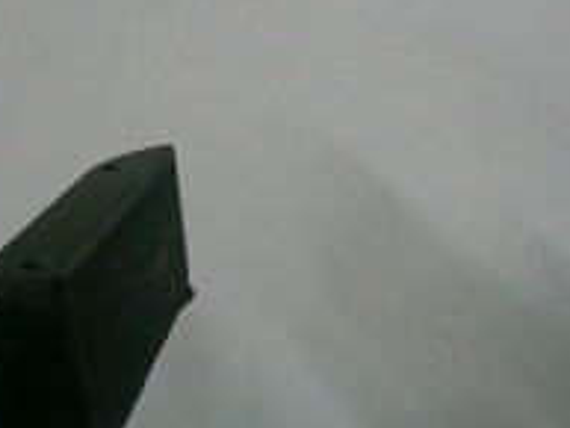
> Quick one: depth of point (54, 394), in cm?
7.6
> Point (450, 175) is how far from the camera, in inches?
5.4
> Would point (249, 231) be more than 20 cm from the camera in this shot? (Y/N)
N
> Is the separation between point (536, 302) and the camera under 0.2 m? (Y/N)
Y
